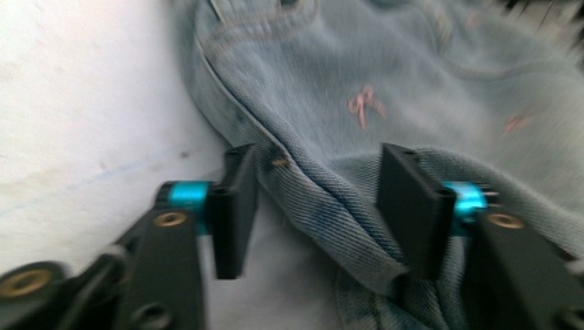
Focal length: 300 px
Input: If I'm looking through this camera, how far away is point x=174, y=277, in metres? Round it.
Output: 0.05 metres
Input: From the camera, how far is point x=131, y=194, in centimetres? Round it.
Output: 11 centimetres
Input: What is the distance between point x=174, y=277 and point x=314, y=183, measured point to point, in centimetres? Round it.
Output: 6 centimetres
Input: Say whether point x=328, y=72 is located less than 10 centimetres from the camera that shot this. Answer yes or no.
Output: no
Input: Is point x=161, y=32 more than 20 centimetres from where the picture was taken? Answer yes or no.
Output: no
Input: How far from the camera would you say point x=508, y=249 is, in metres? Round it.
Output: 0.06 metres
